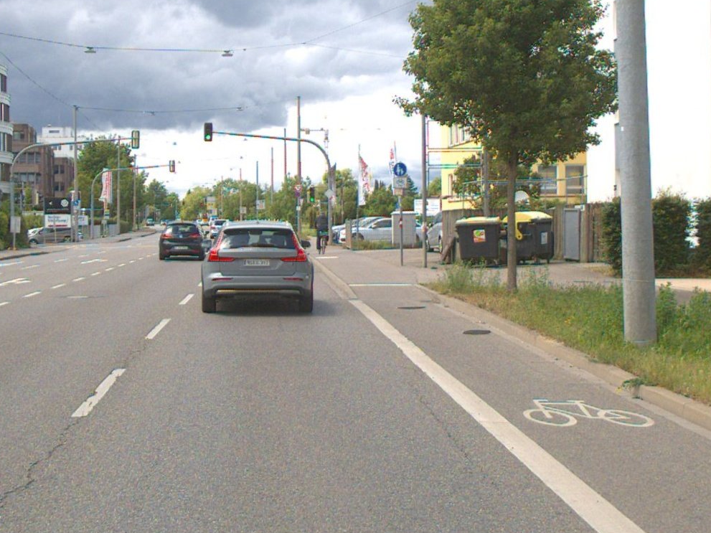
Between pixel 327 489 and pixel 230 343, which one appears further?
pixel 230 343

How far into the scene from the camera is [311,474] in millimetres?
6959

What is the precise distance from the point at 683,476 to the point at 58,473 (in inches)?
150

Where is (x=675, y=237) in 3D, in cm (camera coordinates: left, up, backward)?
(-773, 70, -2860)

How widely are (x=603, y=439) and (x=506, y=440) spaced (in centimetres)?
72

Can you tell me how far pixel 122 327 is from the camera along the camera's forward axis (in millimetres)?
16147

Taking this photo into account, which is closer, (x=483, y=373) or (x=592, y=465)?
(x=592, y=465)

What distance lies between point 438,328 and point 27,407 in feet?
26.7

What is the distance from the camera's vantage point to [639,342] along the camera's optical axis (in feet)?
41.8

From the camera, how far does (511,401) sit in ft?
32.4

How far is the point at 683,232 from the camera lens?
94.0 feet

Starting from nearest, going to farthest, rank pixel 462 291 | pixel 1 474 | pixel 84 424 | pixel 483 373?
pixel 1 474 < pixel 84 424 < pixel 483 373 < pixel 462 291

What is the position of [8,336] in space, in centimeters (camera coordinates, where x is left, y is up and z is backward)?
(440, -85, -1453)

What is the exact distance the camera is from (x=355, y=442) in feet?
26.3

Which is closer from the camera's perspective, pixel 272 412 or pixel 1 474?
pixel 1 474

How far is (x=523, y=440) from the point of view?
8.14 metres

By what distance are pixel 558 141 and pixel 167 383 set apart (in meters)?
12.6

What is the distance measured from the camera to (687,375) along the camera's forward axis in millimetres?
10186

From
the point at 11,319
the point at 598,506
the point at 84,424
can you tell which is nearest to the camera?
the point at 598,506

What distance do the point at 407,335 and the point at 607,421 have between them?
635 cm

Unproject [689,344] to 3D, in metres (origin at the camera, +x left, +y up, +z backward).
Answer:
(-3.62, -0.80, -12.87)

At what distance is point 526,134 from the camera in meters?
22.4

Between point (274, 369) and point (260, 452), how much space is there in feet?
13.7
